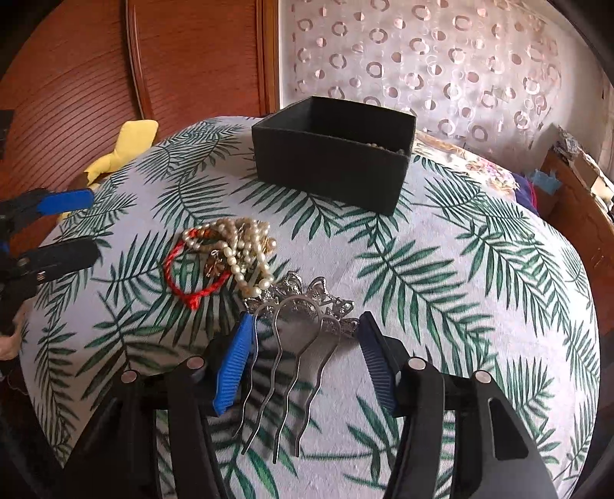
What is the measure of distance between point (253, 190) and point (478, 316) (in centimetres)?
20.8

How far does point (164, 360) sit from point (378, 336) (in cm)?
11.6

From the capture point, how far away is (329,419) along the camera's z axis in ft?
0.309

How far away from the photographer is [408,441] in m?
0.041

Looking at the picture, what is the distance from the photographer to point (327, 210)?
0.610ft

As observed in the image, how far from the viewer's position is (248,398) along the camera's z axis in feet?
0.329

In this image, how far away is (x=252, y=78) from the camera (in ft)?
3.126

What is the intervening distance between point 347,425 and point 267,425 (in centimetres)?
3.9

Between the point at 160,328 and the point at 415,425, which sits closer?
the point at 415,425

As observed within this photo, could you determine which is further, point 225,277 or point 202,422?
point 225,277

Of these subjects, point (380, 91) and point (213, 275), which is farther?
point (380, 91)

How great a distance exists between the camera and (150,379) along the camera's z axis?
63 millimetres

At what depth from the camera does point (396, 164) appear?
0.144m

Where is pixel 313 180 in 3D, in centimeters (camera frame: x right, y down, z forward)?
(0.7, -6.5, 18.7)

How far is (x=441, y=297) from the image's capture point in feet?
0.443

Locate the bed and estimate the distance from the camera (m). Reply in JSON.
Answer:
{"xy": [461, 307], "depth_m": 0.129}

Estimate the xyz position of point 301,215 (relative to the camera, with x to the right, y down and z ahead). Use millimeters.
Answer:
(-4, -34, 183)

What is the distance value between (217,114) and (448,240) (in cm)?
112.7
